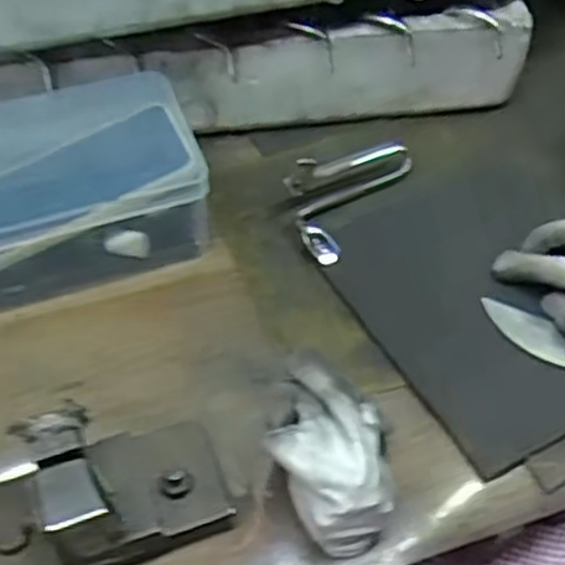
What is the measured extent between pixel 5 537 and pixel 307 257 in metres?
0.273

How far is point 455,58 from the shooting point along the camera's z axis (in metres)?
0.668

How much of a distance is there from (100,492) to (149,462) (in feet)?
0.178

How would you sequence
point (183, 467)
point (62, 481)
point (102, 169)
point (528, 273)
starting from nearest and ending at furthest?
point (62, 481), point (183, 467), point (528, 273), point (102, 169)

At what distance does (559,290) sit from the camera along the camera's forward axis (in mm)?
541

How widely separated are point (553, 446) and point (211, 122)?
36.1 cm

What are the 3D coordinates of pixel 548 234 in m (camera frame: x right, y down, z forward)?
(0.179, -0.032, 0.561)

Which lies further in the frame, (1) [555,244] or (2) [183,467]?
(1) [555,244]

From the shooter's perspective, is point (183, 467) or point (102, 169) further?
point (102, 169)

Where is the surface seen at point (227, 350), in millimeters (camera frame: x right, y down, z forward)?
(-35, 43, 542)

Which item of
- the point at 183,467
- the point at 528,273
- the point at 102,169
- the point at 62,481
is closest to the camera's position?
the point at 62,481

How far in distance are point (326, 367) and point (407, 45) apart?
0.309 meters

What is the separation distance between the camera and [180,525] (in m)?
0.449

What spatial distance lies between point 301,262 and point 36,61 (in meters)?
0.241

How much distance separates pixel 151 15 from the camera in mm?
558

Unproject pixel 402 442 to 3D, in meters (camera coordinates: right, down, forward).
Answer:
(0.070, 0.094, 0.499)

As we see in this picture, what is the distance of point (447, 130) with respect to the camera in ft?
2.386

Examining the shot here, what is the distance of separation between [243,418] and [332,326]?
0.292ft

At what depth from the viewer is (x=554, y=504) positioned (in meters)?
0.496

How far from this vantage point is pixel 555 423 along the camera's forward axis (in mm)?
510

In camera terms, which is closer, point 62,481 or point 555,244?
point 62,481

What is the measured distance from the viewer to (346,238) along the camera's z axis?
1.989 feet

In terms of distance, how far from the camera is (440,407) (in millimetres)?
522
